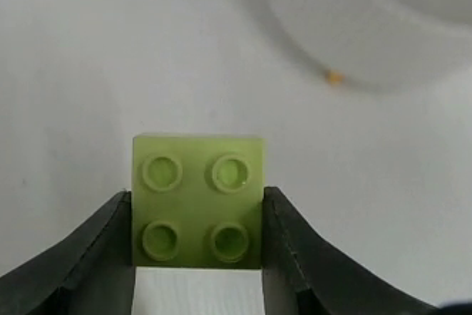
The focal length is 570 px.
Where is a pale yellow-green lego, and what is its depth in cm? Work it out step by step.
Position in the image: (198, 183)
Opposite edges: (196, 267), (199, 135)
Size in pixels = sqrt((199 - 196)^2 + (267 - 135)^2) = 132 px
True size ≈ 3.1 cm
Depth = focal length * true size / size in pixels = 570 * 3.1 / 132 = 13.4 cm
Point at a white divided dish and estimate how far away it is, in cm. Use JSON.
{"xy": [388, 27], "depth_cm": 25.0}
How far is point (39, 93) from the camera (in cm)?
29.4
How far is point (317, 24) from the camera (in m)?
0.281
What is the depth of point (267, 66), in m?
0.323
